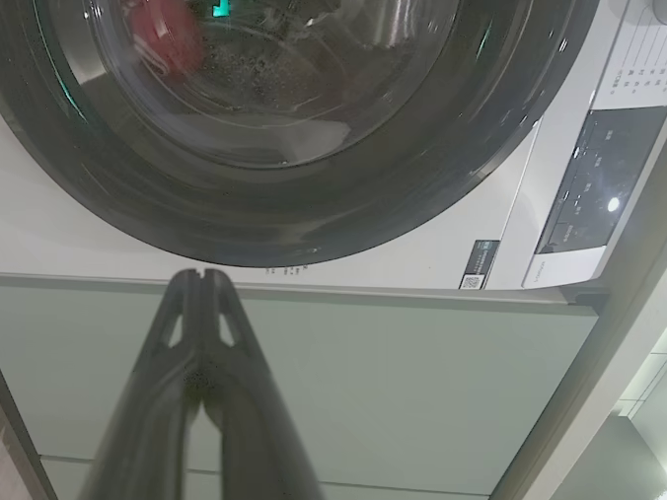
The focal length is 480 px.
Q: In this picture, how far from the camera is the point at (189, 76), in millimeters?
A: 493mm, roughly.
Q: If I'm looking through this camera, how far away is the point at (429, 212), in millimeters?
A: Approximately 486mm.
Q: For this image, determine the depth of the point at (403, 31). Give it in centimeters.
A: 45cm.
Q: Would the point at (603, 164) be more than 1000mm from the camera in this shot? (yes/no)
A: no
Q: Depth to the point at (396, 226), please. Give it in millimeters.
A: Looks like 496mm.
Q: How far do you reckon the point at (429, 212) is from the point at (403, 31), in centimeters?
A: approx 16cm
